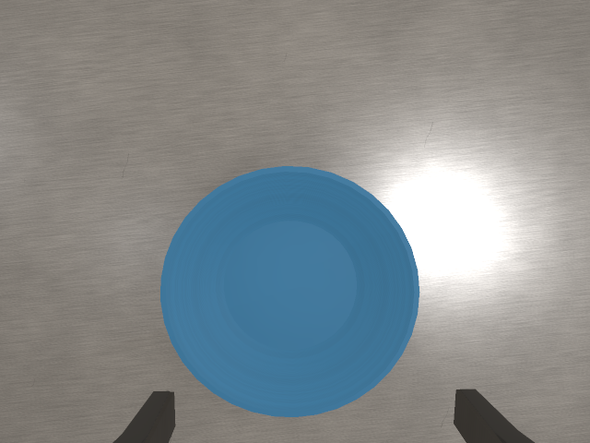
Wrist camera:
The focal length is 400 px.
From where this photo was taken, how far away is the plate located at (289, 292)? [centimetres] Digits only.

23.7

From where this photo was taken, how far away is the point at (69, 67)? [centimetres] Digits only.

22.3

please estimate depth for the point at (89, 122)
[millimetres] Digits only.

227

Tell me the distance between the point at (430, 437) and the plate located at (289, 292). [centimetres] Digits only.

13.2

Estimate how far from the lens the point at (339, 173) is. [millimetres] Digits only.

232

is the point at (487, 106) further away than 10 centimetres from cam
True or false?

True

